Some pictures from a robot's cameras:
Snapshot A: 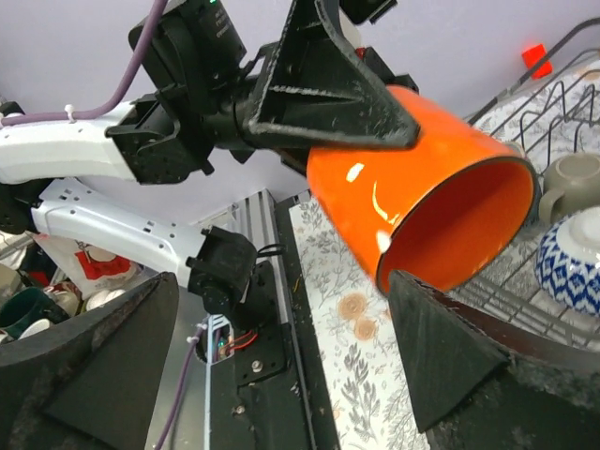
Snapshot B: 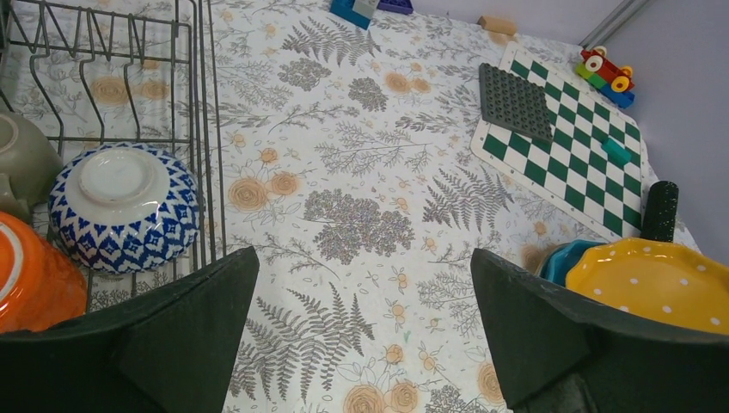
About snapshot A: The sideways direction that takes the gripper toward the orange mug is right.
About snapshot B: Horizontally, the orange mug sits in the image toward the left.
